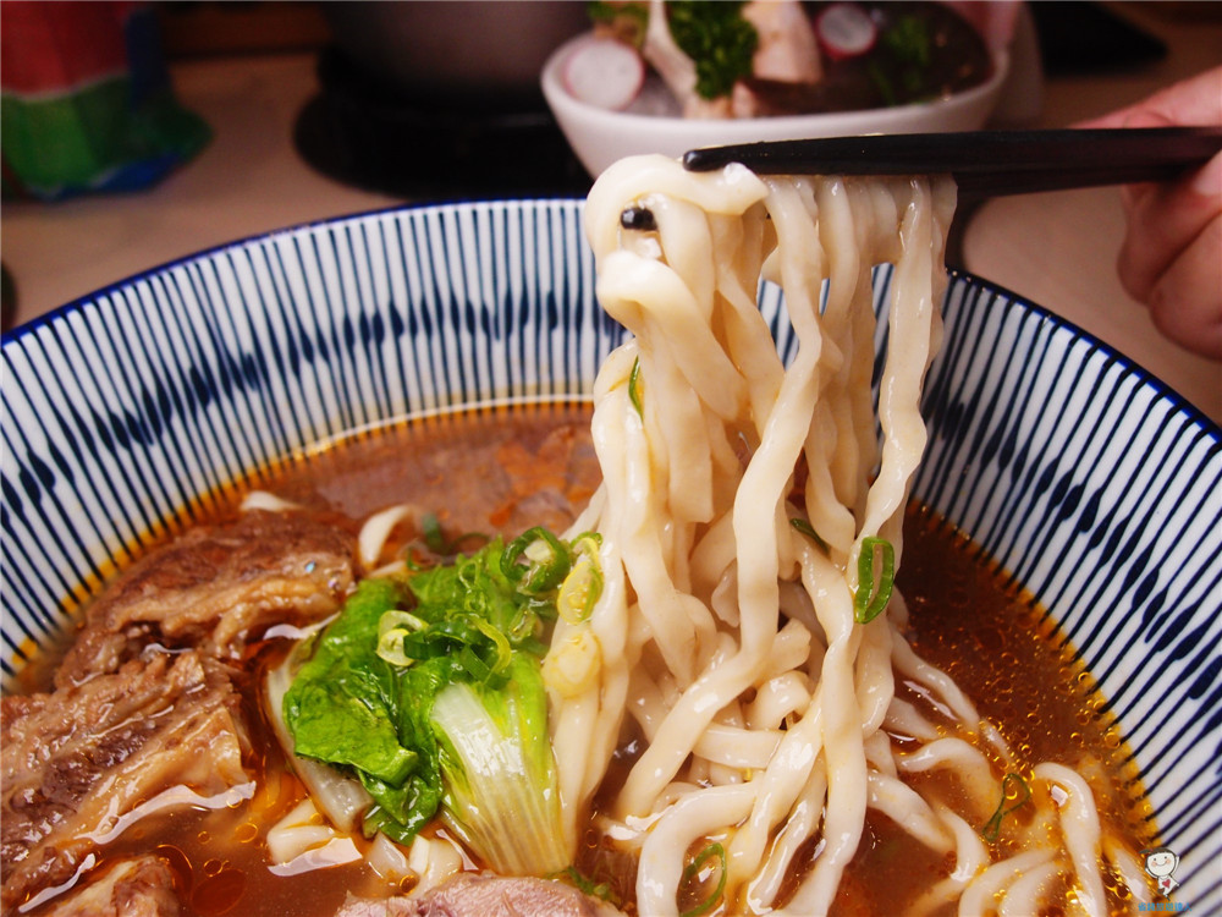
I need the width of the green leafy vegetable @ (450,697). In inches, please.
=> 2.1
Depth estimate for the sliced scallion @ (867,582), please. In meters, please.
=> 0.262
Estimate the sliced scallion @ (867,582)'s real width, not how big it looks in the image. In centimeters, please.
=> 0.8
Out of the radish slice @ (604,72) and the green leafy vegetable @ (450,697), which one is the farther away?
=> radish slice
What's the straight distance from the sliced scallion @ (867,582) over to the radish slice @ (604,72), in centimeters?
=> 20.9
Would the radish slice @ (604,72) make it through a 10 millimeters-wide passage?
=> no
